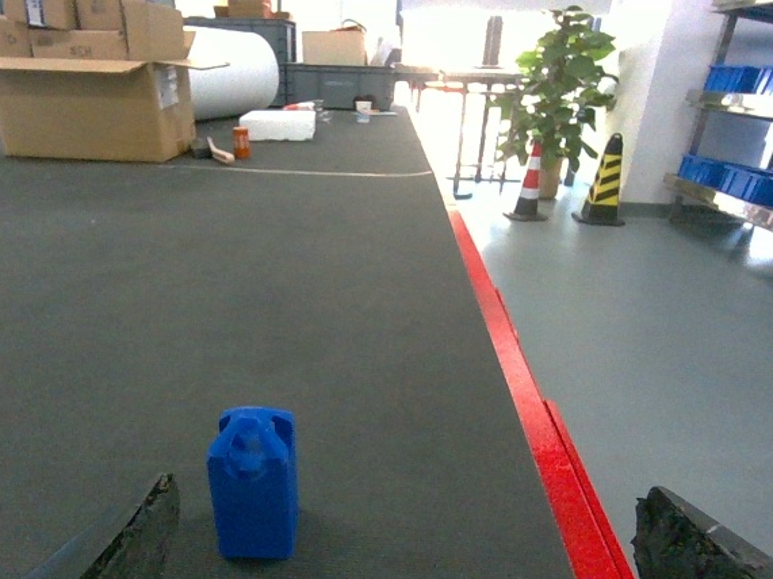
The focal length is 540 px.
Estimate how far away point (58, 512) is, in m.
0.350
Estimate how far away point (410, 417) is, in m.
0.455
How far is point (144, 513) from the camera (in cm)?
8.6
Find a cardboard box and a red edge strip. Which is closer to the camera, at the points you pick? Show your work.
Cardboard box: pixel (85, 43), depth ≈ 144.8 cm
Red edge strip: pixel (588, 547), depth ≈ 33.1 cm
Comparison: 33.1 < 144.8
Answer: red edge strip
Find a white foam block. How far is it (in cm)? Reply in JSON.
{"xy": [268, 125], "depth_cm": 183.3}
